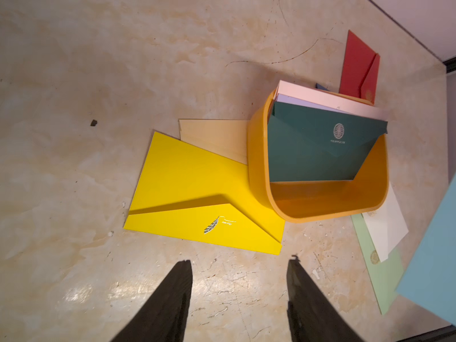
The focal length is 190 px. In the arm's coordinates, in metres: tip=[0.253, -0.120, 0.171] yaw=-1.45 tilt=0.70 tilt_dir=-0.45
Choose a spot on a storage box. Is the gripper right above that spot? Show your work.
Storage box: at (259, 166)
Going straight down, the gripper lands at: (182, 221)
Error right in the image ≈ 0.085 m
Error up in the image ≈ 0.063 m
Image right, in the arm's axes = (cos(yaw), sin(yaw)) = (cos(-1.45), sin(-1.45)) = (0.121, -0.993)
Image up, in the arm's axes = (-sin(yaw), cos(yaw)) = (0.993, 0.121)
Move = error right × image right + error up × image up = 0.085 × (0.121, -0.993) + 0.063 × (0.993, 0.121) = (0.073, -0.077) m
New position = tip + move = (0.253, -0.120) + (0.073, -0.077) = (0.326, -0.197) m
Length of the move = √(0.073² + (-0.077)²) = 0.106 m
Lined up (within 0.02 m)? 0.106 ≥ 0.02, so no
